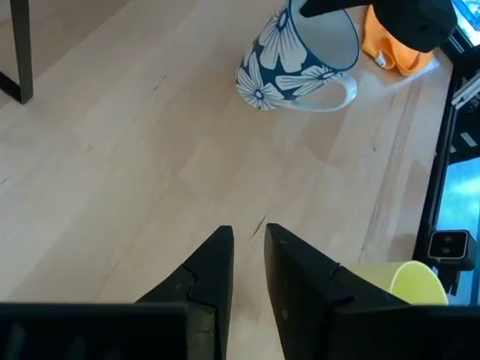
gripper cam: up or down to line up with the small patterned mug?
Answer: Up.
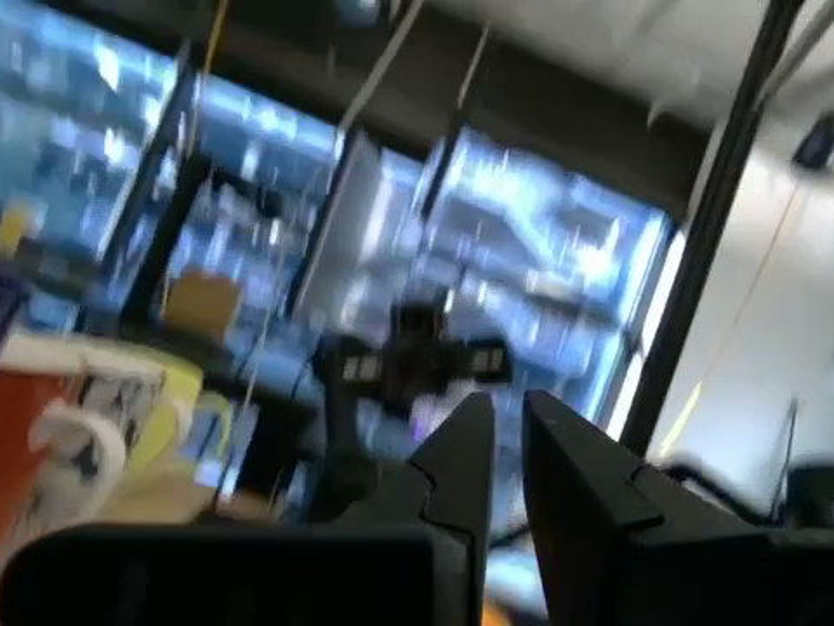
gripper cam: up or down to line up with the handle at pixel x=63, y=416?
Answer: Down.
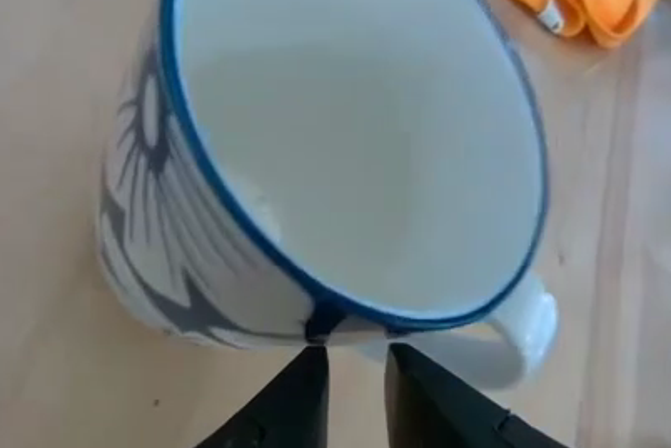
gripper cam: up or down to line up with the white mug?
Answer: Up.
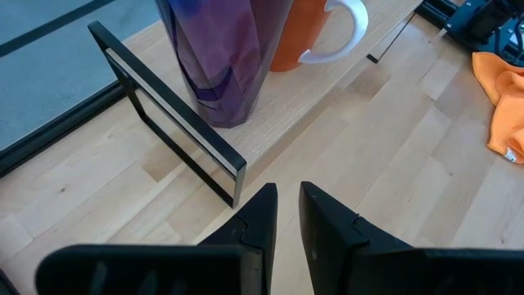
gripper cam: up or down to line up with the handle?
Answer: Up.
